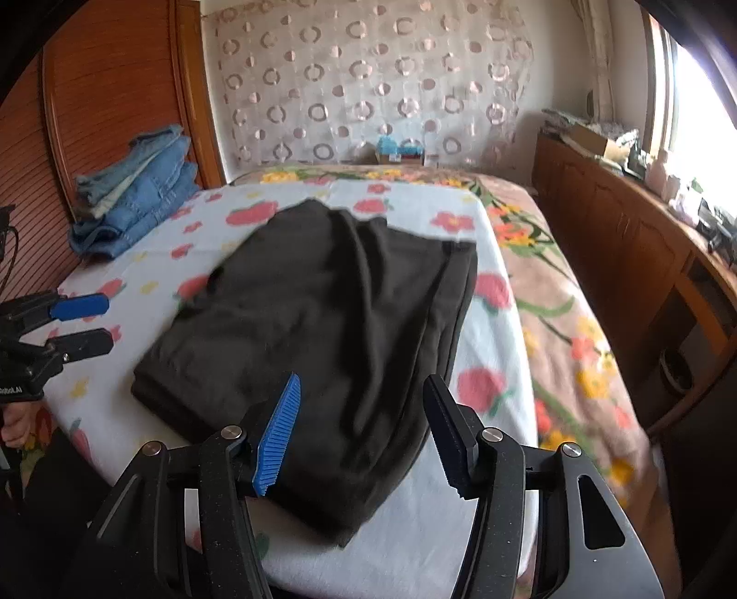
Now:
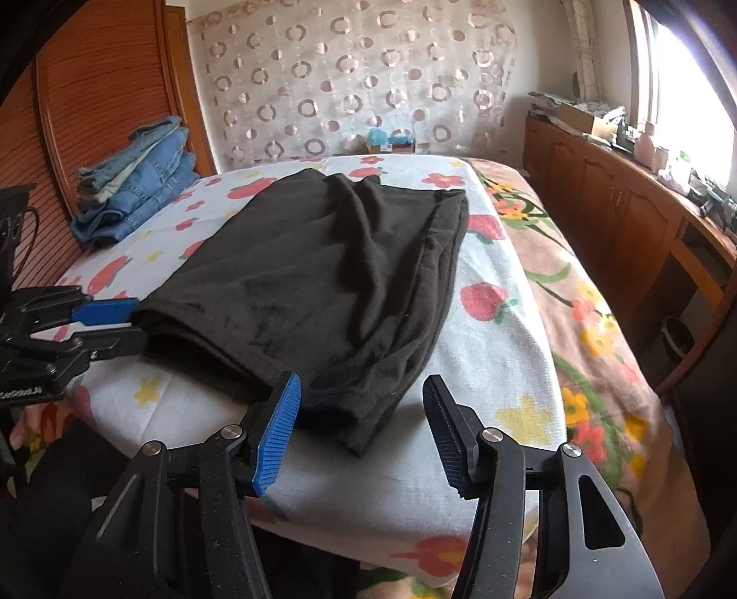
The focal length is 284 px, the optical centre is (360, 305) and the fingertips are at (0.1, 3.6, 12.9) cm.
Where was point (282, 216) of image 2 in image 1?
[282, 259]
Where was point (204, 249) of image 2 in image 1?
[198, 293]
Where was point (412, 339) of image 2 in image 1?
[406, 445]
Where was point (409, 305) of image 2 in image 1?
[405, 402]
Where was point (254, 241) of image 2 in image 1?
[251, 286]
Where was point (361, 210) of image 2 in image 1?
[364, 263]
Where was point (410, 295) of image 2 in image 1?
[408, 389]
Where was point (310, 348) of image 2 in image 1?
[302, 434]
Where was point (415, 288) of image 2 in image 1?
[413, 380]
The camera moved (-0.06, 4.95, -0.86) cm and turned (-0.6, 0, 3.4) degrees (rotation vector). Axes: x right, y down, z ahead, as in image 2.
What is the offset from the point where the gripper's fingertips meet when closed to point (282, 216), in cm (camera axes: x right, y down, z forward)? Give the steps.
In image 1: (282, 259)
Lens distortion: too large to triangulate
Estimated depth ≈ 24.5 cm
Right of the camera ≈ -7.2 cm
Down from the camera ≈ -8.1 cm
From the fingertips = (right, down, depth) - fingertips = (-7.2, -8.1, 24.5) - (0.1, 3.6, 12.9) = (-7.3, -11.7, 11.6) cm
Would closing now pinch that exact spot? no
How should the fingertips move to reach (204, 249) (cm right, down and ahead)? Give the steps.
In image 1: (198, 293)
Lens distortion: too large to triangulate
Estimated depth ≈ 21.8 cm
Right of the camera ≈ -13.7 cm
Down from the camera ≈ -4.8 cm
From the fingertips = (right, down, depth) - fingertips = (-13.7, -4.8, 21.8) - (0.1, 3.6, 12.9) = (-13.8, -8.4, 8.9) cm
Would closing now pinch that exact spot? no
